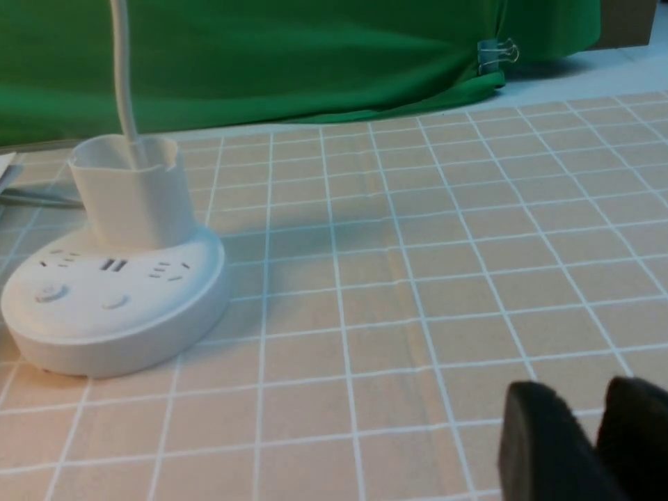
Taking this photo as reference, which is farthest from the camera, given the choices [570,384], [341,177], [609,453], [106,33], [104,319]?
[106,33]

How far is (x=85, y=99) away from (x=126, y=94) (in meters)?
0.278

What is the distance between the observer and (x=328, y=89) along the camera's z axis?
639 millimetres

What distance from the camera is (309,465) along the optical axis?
0.969 feet

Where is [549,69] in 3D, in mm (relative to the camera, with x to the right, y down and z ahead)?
(239, -202, 704)

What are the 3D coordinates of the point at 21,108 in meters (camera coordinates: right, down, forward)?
(-0.299, -0.136, 0.616)

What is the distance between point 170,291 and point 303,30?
0.346 meters

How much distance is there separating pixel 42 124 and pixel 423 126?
369 mm

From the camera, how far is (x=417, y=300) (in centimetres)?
38.9

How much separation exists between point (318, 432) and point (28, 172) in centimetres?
41.2

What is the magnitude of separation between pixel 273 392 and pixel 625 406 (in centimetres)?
25.3

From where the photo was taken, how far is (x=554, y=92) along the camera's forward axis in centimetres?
64.7

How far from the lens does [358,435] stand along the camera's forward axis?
0.307 meters

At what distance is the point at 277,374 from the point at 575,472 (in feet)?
0.887

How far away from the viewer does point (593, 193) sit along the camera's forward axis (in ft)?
1.571

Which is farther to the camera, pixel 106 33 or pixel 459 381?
pixel 106 33

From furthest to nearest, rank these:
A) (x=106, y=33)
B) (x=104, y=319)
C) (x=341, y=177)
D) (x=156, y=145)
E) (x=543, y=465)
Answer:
1. (x=106, y=33)
2. (x=341, y=177)
3. (x=156, y=145)
4. (x=104, y=319)
5. (x=543, y=465)

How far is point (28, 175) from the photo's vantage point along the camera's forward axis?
57.7cm

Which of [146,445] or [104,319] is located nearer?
[146,445]

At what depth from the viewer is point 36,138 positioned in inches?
24.85

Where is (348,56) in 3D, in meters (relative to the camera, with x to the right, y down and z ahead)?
(0.015, -0.191, 0.624)

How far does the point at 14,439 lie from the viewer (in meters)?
0.323

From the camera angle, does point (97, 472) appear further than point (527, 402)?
Yes
